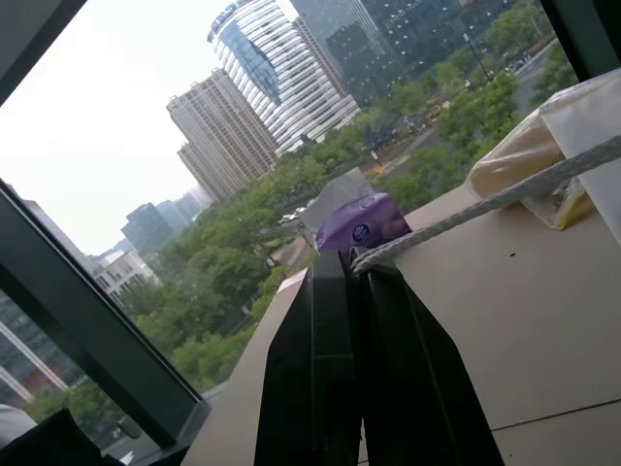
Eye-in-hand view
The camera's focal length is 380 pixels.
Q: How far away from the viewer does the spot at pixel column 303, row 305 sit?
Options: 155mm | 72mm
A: 72mm
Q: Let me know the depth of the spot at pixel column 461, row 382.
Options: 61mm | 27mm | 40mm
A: 61mm
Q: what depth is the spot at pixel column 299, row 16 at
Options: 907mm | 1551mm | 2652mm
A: 907mm
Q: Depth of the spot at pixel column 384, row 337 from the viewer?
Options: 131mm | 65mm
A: 65mm
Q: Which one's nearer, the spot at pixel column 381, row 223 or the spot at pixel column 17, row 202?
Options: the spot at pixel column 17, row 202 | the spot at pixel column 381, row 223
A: the spot at pixel column 381, row 223
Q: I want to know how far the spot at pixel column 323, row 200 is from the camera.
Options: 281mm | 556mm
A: 556mm
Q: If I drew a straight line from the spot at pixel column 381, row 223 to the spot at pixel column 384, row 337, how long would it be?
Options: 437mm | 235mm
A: 437mm
